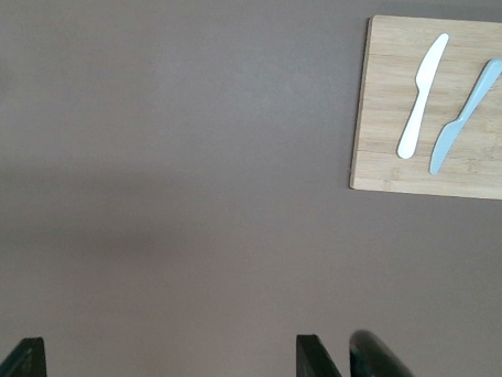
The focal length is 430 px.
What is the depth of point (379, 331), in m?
0.649
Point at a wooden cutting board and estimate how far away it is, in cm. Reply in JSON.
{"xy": [488, 163], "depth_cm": 59.6}
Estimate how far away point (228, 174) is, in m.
0.619
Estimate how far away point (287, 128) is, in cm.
60.8
